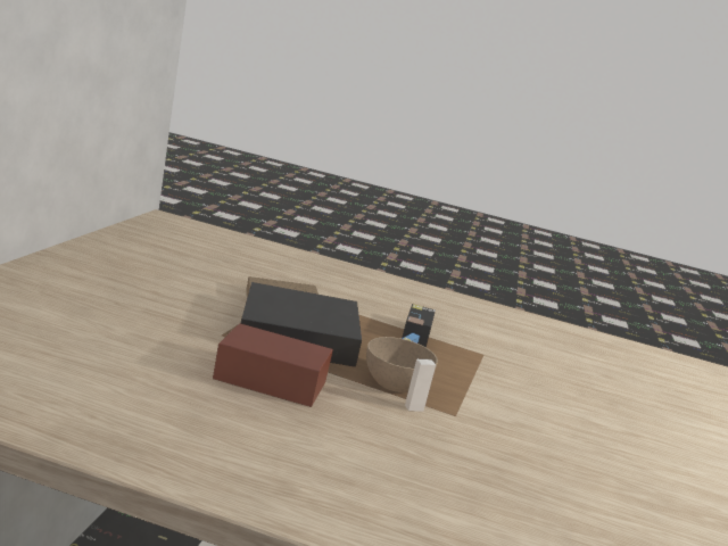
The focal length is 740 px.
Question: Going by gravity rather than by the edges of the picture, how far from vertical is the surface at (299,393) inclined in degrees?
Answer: 0

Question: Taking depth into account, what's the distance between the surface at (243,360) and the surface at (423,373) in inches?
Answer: 7.8

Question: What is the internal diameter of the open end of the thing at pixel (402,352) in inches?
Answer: 3.3

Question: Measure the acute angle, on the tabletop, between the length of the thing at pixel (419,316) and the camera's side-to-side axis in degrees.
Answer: 80

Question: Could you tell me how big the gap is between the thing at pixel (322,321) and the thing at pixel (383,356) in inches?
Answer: 0.4

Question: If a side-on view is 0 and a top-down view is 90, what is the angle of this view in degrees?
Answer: 17

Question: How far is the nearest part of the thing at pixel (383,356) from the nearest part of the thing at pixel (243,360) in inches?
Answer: 1.9

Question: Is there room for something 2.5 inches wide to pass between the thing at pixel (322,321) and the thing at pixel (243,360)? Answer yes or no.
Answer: No

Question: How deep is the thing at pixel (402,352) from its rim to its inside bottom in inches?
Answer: 1.4

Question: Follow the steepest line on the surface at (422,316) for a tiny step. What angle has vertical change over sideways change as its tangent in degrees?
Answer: 0

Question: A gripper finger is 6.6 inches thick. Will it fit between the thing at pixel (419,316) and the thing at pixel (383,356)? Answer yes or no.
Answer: No

